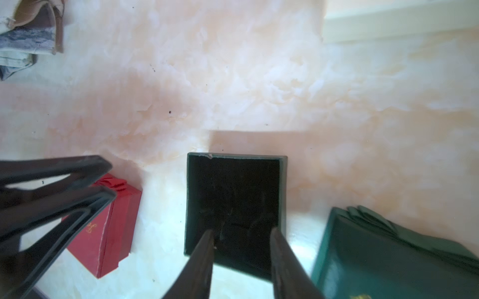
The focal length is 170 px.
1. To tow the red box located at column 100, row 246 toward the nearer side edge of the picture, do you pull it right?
no
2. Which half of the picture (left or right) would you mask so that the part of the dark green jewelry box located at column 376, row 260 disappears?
right
